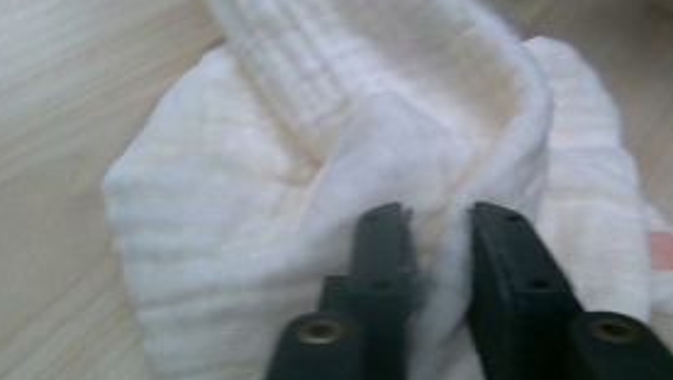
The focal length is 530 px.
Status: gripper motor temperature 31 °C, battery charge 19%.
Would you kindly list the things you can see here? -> White cloth, black gripper fingers, wood-look surface
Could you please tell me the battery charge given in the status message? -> The battery charge is 19%.
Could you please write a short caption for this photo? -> Gripper over a crumpled white cloth
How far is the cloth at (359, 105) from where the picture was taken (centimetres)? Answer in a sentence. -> The z-distance from the camera to the cloth at (359, 105) is 13.3 cm.
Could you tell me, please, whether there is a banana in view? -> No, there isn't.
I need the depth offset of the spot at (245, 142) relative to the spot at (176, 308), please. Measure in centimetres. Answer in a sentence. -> The depth of the spot at (245, 142) exceeds that of the spot at (176, 308) by 3.9 cm.
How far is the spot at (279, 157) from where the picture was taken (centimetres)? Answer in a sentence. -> The distance between the lens and the spot at (279, 157) is 14.0 cm.
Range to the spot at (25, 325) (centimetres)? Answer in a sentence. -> Seen from the camera, the spot at (25, 325) lies at a depth of 12.6 cm.
